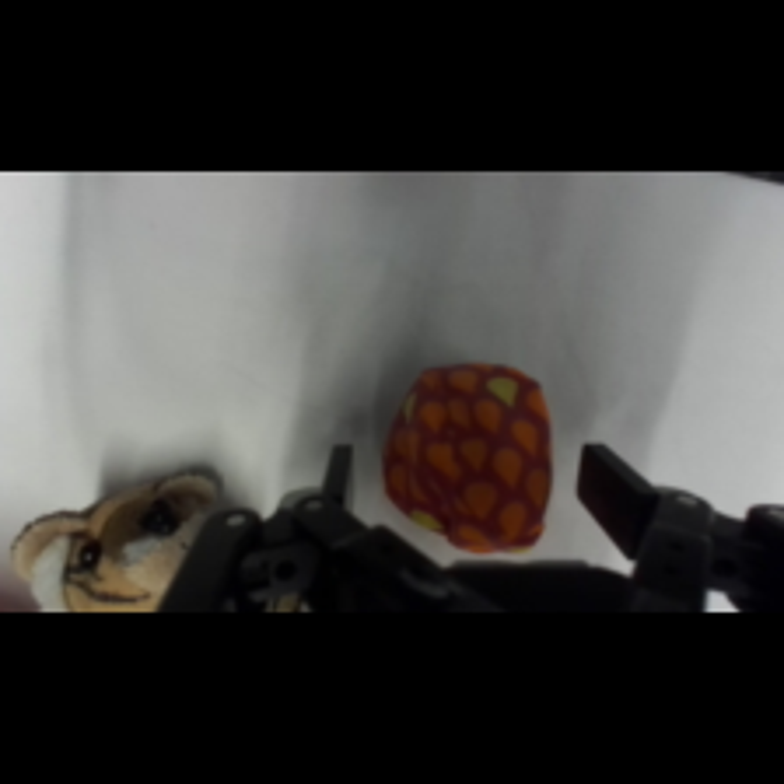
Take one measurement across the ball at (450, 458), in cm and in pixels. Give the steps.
True size ~ 6.3 cm
Opposite edges: (383, 458), (551, 458)
Size in pixels = 551 - 383 = 168 px
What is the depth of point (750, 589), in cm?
10.3
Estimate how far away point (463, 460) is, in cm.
13.9
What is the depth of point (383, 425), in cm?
18.3
